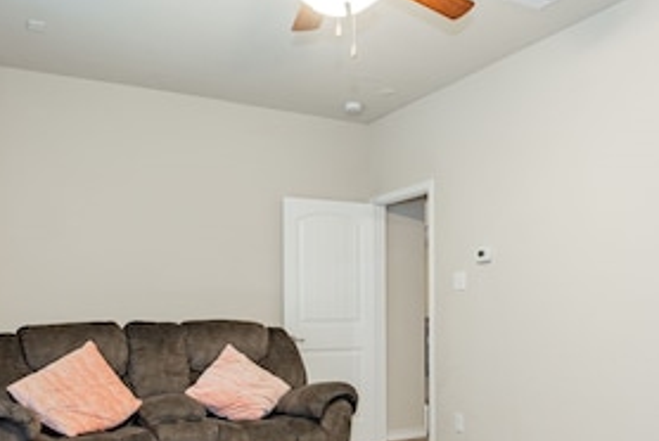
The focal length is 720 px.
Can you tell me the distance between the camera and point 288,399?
13.8 ft

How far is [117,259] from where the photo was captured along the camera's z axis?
5027 mm

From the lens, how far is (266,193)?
557 cm

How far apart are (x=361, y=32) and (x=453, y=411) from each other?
251cm

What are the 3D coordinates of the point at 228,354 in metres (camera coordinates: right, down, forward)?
(-0.63, 0.87, 4.56)

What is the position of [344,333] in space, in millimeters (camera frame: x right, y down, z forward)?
(129, 898, 5588)

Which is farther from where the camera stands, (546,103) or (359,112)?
(359,112)

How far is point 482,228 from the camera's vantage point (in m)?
4.65

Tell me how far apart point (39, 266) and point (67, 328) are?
0.64 meters

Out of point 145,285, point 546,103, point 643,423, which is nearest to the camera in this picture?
point 643,423

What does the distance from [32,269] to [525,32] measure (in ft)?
11.1

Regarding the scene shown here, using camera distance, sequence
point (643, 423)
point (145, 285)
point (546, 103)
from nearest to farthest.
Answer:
point (643, 423) < point (546, 103) < point (145, 285)

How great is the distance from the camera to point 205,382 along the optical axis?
170 inches

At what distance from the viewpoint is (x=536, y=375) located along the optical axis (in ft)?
13.4

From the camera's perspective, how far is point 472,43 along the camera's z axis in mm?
4330

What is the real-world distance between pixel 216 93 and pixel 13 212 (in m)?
1.58

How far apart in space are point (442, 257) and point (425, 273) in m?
1.21

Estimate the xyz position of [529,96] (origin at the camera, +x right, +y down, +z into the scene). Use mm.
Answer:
(1192, -716, 4326)

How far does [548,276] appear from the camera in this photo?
405 centimetres

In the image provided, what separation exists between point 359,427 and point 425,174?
2.02m

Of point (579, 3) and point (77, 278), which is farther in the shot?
point (77, 278)

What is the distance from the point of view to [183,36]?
4.25 meters

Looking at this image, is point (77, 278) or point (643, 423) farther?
point (77, 278)
